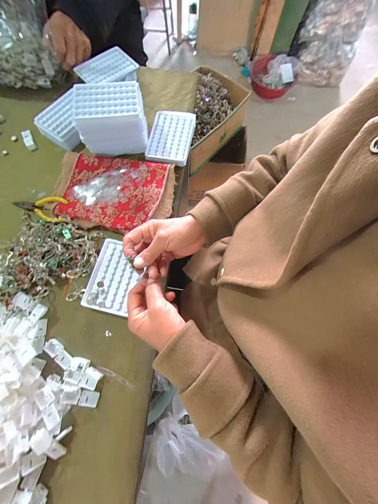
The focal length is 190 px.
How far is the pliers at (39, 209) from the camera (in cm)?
40.2
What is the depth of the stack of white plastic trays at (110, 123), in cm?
40.1
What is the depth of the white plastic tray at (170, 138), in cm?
44.1
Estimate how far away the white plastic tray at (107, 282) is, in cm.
35.8
